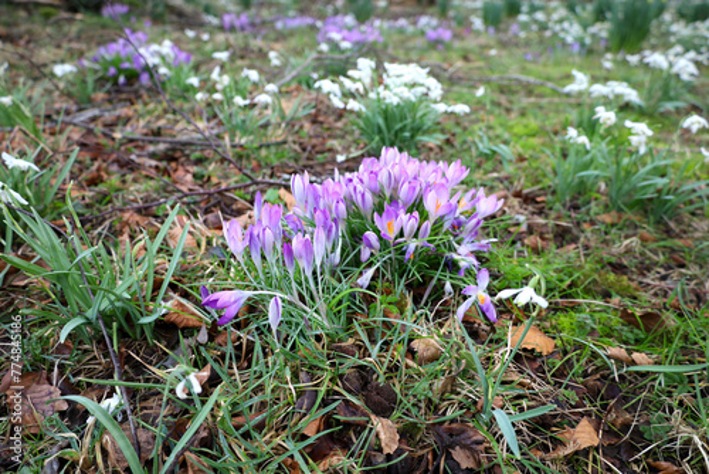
Question: How far away from the viewer does the green foliage near (x=397, y=124) sit?
A. 0.339 m
B. 1.401 m
C. 0.689 m
Answer: C. 0.689 m

Question: What's the spatial distance between the purple crocus flower near (x=478, y=297) and the surface at (x=353, y=379)?
A. 0.056 m
B. 0.247 m
C. 0.117 m
D. 0.027 m
Answer: C. 0.117 m

Question: 0.3 m — is the purple crocus flower near (x=478, y=297) closer than that to the camera?
A. No
B. Yes
Answer: A. No

Question: closer to camera: the clump of crocuses near (x=359, y=236) or the white flower near (x=522, y=297)?
A. the clump of crocuses
B. the white flower
Answer: B. the white flower

Question: What depth does the camera see the twig near (x=183, y=196) at?
A. 0.515 m
B. 1.977 m
C. 3.874 m
D. 1.009 m
Answer: A. 0.515 m

Question: The surface at (x=56, y=406) — depth?
A. 1.461 m
B. 2.956 m
C. 0.722 m
D. 0.357 m
Answer: D. 0.357 m

Question: Guess how far the surface at (x=353, y=379) is from the lens.
A. 0.368 m
B. 3.147 m
C. 0.752 m
D. 1.538 m
Answer: A. 0.368 m

Question: How far from the camera would you say the surface at (x=542, y=390) is?
A. 0.380 m
B. 0.805 m
C. 1.702 m
Answer: A. 0.380 m

